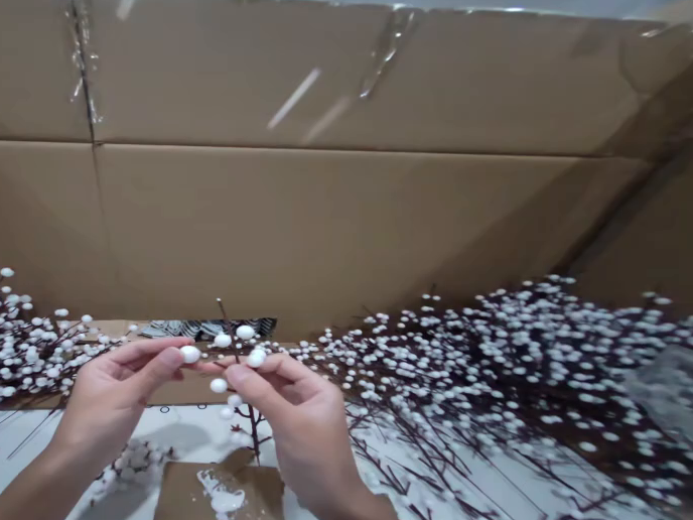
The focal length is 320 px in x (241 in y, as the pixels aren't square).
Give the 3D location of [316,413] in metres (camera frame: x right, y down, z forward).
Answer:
(-0.014, 0.122, 0.188)

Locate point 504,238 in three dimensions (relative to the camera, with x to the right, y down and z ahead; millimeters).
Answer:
(228, -37, 687)

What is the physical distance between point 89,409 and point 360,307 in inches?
21.21

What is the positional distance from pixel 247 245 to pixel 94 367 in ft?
1.173

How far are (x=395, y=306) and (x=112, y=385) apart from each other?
0.585 metres

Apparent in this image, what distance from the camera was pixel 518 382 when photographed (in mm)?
579

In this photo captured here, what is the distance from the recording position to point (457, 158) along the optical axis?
1.849ft

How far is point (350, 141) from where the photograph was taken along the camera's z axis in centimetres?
48.7

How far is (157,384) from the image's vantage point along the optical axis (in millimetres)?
174

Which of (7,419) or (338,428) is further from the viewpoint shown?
(7,419)

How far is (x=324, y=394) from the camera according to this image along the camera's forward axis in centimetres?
20.6

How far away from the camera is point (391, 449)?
0.439 metres

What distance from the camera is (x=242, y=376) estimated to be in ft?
0.605

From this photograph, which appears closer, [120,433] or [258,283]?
[120,433]

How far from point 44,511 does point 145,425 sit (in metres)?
0.249

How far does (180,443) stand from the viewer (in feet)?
1.065

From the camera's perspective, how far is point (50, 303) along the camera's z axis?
380mm

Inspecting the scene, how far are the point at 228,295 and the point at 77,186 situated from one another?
0.322 meters

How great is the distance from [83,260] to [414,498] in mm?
582

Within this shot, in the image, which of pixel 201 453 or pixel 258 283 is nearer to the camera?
pixel 201 453

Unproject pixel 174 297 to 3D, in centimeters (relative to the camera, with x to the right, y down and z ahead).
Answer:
(-27.7, 7.9, 48.6)
